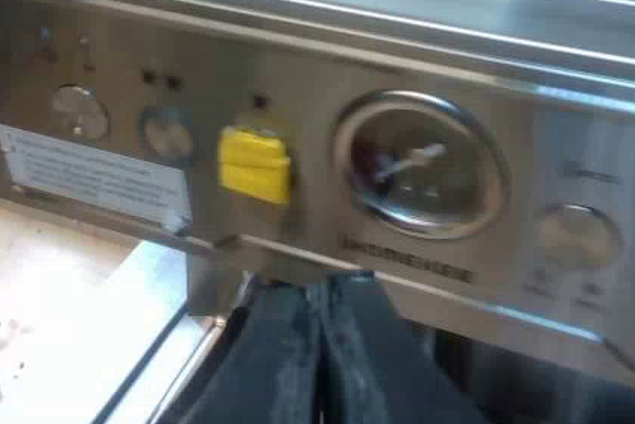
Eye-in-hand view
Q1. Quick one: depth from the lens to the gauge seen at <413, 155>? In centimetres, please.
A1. roughly 23.8 cm

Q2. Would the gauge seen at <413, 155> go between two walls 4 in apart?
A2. yes

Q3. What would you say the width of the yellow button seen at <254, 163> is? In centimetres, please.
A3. roughly 2.1 cm

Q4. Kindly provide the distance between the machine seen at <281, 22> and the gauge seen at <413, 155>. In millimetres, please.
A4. roughly 49 mm

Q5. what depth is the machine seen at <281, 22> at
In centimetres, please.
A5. roughly 22.6 cm

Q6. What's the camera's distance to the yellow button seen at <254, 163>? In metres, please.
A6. roughly 0.252 m

